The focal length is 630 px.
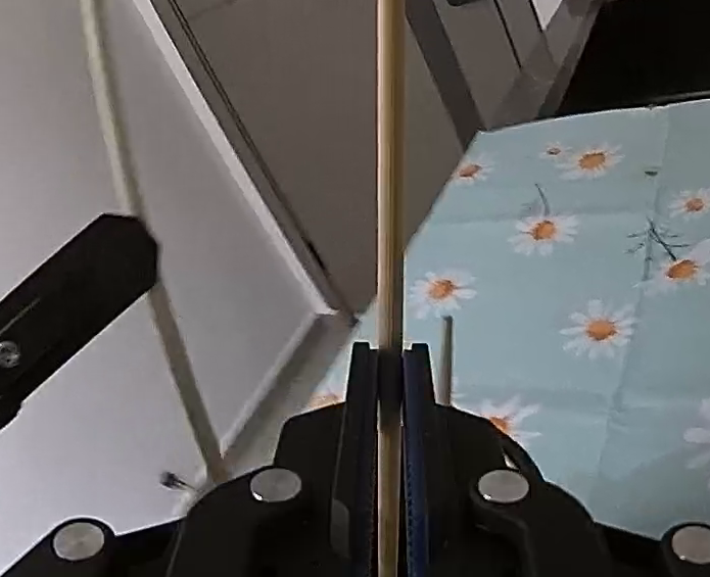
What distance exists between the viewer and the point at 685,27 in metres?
0.817

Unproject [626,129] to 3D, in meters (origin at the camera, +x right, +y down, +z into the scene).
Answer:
(0.267, -0.152, 0.562)

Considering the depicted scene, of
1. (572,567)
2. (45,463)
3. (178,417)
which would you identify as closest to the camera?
(572,567)

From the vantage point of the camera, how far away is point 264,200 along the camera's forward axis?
1.783m

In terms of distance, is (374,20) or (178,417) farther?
(178,417)

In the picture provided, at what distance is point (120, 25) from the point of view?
4.732 ft

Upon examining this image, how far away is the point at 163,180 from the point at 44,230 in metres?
0.369

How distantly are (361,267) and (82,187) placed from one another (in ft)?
2.687

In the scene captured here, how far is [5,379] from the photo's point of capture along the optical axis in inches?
4.22

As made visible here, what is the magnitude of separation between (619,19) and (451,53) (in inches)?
16.35

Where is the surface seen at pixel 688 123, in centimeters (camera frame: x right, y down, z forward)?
(31.8, -15.1, 52.3)

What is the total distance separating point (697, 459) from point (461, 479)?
27.4 cm

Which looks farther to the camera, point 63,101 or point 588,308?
point 63,101

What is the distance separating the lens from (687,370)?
33.8 cm

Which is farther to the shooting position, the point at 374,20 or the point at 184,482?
the point at 184,482

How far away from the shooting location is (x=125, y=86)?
1474mm

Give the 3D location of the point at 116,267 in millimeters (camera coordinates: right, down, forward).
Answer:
(-50, -4, 125)

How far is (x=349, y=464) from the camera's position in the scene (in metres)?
0.087

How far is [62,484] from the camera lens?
4.491 ft

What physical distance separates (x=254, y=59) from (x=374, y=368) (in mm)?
1486

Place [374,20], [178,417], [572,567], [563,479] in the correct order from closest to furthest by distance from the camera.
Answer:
[572,567] < [563,479] < [374,20] < [178,417]

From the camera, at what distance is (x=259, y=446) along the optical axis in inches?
70.71

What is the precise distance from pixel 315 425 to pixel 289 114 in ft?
4.975
